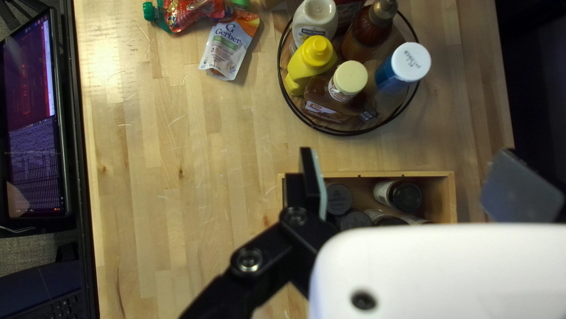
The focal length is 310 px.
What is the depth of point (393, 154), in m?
0.55
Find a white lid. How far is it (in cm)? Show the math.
Position in the image: (411, 55)
Opposite edges: (395, 75), (425, 48)
Apparent size = √((425 − 395)² + (75 − 48)²) = 40 px
Real size ≈ 4.2 cm
Distance from the camera = focal length × real size / apparent size = 310 × 4.2 / 40 = 32.5 cm
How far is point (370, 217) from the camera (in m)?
0.47
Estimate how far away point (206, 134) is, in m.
0.55
